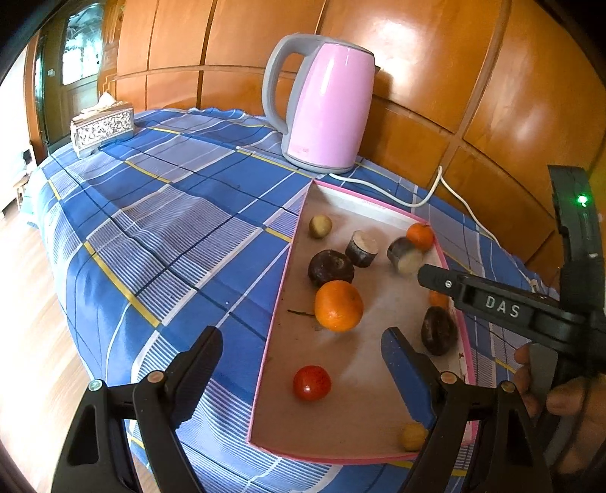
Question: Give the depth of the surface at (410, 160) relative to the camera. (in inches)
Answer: About 18.2 in

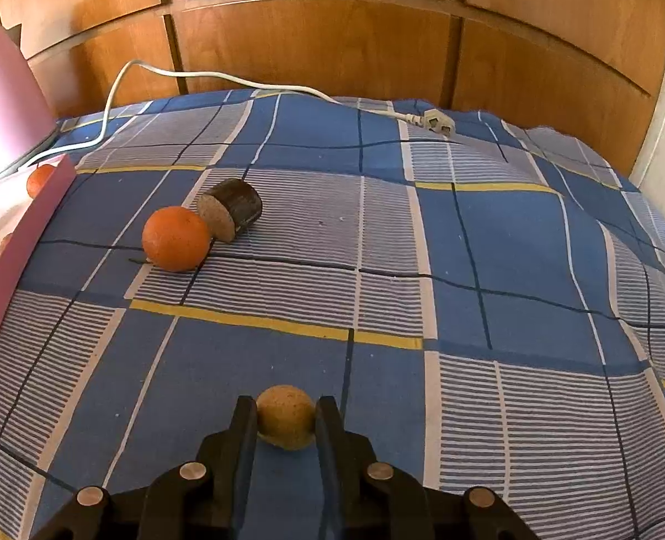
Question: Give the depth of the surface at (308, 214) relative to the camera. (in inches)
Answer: About 9.1 in

